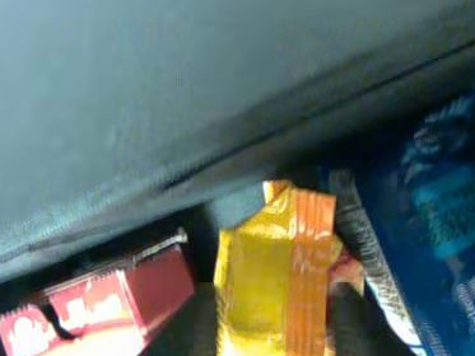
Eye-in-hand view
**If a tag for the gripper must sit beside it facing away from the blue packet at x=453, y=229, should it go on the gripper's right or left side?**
Left.

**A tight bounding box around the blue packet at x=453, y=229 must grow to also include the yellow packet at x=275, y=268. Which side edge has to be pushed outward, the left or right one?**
Left.

